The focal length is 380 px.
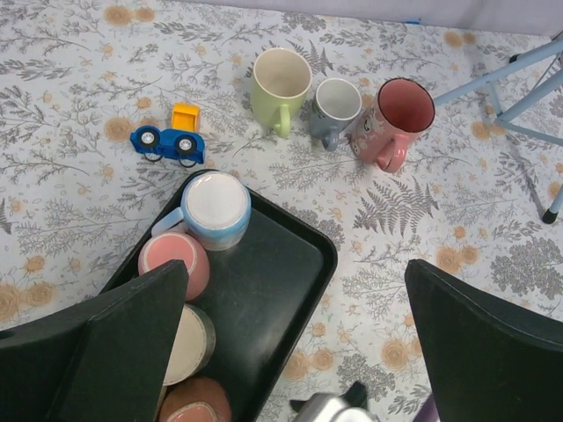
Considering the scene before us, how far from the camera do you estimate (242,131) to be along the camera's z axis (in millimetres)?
591

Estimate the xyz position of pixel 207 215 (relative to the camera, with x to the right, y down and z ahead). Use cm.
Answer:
(-8.6, 0.6, 44.8)

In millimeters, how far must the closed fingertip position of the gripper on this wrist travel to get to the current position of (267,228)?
401

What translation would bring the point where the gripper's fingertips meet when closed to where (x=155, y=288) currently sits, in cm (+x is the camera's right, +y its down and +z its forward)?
(-4.5, 0.4, -3.1)

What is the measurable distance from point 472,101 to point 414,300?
682 mm

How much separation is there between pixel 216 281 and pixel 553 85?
1.872 feet

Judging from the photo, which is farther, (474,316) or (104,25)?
(104,25)

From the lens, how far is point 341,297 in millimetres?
537

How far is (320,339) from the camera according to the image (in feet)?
1.69

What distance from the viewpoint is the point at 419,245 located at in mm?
583

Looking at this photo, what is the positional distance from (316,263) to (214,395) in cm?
22.1

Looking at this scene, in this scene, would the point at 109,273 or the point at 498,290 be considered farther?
the point at 498,290

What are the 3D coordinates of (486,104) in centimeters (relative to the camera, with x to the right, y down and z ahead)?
(39.0, -20.4, 69.7)

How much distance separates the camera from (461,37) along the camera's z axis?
2.425 feet

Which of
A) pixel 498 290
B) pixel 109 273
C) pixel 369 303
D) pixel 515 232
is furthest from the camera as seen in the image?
pixel 515 232

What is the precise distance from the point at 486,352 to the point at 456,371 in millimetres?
21

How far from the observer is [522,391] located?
0.07 meters

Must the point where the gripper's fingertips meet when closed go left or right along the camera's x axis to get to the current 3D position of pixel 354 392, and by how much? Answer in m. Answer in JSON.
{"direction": "right", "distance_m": 0.047}

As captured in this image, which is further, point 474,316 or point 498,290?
point 498,290

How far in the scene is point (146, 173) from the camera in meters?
0.55

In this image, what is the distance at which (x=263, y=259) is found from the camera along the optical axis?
53.4cm

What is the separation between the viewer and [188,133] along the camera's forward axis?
518mm

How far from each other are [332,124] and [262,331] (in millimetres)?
302

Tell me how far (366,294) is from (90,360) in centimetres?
49.9

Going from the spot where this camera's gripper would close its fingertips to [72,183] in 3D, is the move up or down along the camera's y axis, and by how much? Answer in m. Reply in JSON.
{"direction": "up", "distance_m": 0.057}

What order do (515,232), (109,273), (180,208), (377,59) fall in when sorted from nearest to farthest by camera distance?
(180,208) < (109,273) < (515,232) < (377,59)

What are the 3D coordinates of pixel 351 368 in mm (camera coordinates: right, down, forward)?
(96, 216, 509)
